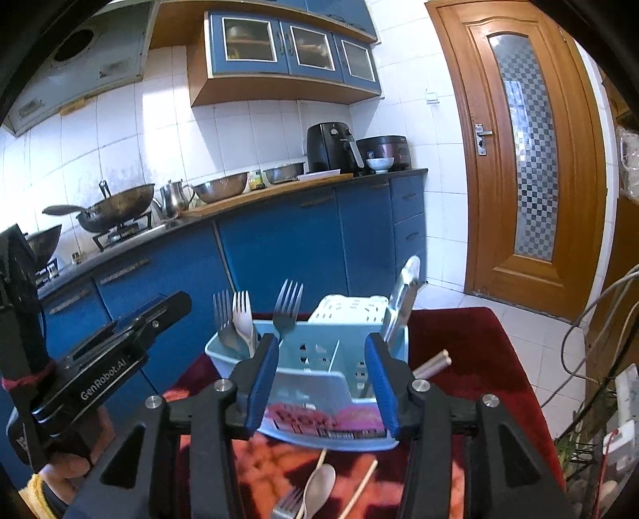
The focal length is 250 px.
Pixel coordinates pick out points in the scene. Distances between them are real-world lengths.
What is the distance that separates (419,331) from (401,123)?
1.419 meters

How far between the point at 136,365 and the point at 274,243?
699 mm

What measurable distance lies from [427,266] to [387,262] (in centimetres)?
53.2

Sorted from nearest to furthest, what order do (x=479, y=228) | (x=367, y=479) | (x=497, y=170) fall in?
(x=367, y=479), (x=497, y=170), (x=479, y=228)

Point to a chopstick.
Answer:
[360,489]

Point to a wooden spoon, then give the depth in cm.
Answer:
[318, 485], 18.1 cm

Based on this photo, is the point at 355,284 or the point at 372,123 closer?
the point at 355,284

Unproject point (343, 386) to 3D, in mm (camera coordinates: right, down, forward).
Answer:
(18, 84, 177)

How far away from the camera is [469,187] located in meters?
1.147

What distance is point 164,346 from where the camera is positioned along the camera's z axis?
0.586 meters

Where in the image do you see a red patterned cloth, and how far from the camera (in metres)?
(471, 351), 0.323 metres

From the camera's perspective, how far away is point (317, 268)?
0.924 m

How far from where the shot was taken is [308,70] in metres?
0.866

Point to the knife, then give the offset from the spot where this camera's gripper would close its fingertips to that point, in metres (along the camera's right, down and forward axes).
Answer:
(403, 295), offset (0.070, -0.021, 0.070)

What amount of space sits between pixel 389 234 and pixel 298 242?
56.6 cm

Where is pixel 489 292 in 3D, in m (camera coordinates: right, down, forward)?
(1.066, 0.097, 1.281)

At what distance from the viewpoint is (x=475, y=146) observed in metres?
1.004

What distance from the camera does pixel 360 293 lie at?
1.138m

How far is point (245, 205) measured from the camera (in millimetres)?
671

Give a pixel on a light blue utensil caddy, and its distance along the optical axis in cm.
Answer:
(320, 359), 25.8 cm

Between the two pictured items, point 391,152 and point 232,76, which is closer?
point 232,76

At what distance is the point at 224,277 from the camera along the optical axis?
68.5cm
